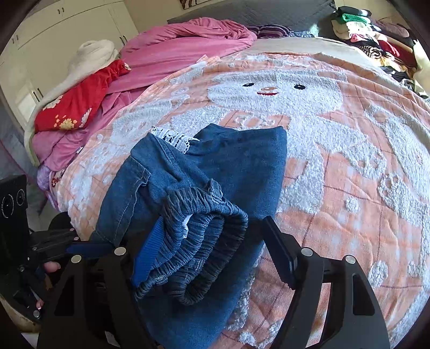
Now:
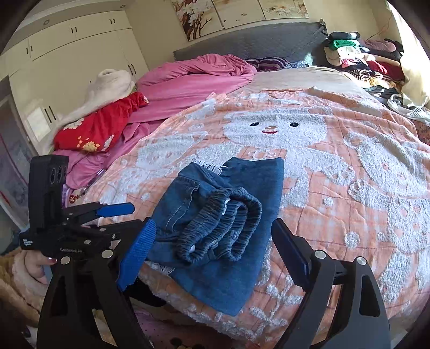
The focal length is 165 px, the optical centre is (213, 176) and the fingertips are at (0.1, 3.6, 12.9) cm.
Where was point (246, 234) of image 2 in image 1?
[216, 264]
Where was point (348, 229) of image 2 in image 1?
[376, 257]
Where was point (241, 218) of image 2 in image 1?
[212, 231]
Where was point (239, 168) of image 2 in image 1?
[217, 142]
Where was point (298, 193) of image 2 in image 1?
[307, 188]
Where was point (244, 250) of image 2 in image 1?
[209, 288]
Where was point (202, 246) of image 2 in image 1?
[145, 283]
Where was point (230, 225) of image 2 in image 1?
[191, 254]
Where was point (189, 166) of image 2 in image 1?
[145, 140]
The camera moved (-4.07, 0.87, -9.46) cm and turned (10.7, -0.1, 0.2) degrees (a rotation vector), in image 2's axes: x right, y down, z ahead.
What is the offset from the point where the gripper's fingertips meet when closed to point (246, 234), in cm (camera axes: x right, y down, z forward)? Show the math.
Same point in image 1: (216, 264)
Lens distortion: large, but it has little effect on this depth
Without the rotation = (216, 264) rotated by (-10.7, 0.1, -0.2) degrees = (217, 309)
Shift in y = 309 - 234 = 75 px
Pixels from centre = 309 - 176 = 133 px
Depth = (focal length * move down - pixels from centre * move ahead) / shift = (165 * 0.87 - 133 * (-9.46)) / 75 = (143.55 - (-1258.18)) / 75 = 1401.73 / 75 = 18.7 cm
Right of the camera ~ 4.0 cm
Down from the camera ~ 6.9 cm
From the fingertips = (right, down, depth) - fingertips = (4.0, 6.9, 18.7) - (0.1, 3.6, 12.9) = (3.9, 3.3, 5.8) cm
Between the fingers? no
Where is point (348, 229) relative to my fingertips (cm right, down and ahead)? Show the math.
Same point in image 1: (376, 257)
Lens distortion: too large to triangulate
Depth ~ 15.1 cm
Right of the camera ~ 17.6 cm
Down from the camera ~ 6.9 cm
From the fingertips = (right, down, depth) - fingertips = (17.6, 6.9, 15.1) - (0.1, 3.6, 12.9) = (17.5, 3.3, 2.2) cm
Between the fingers? no
